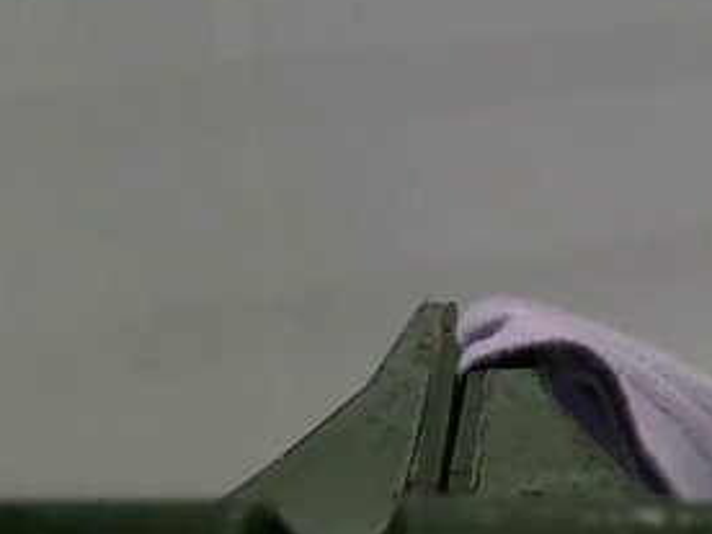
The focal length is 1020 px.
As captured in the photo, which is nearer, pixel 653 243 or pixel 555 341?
pixel 555 341

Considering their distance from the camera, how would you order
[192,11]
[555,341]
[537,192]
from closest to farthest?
[555,341] < [192,11] < [537,192]

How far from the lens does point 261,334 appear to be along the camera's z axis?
0.829m

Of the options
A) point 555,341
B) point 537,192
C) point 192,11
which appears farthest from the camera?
point 537,192

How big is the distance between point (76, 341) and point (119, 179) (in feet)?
0.447

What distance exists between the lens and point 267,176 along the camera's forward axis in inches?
30.41

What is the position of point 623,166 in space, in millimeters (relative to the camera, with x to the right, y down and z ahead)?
(220, -83, 811)

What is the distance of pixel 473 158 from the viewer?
790mm

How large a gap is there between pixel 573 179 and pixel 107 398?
0.408 metres

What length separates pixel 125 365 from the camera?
823mm

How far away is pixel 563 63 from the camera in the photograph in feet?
2.511

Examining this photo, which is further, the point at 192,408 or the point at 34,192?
the point at 192,408

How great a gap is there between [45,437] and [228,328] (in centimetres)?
16.5

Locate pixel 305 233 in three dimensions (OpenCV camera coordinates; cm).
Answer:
(-3.6, -2.6, 79.7)

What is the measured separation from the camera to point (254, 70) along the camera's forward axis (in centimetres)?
73.6

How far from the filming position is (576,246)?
837 mm

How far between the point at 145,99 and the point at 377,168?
0.575ft

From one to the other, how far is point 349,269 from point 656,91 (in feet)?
0.934

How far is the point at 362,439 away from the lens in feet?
0.317

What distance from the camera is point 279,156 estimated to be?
0.766 meters

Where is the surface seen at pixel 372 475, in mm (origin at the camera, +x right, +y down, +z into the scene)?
(2, 18, 88)

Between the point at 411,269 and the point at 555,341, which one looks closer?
the point at 555,341

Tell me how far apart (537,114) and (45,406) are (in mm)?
443
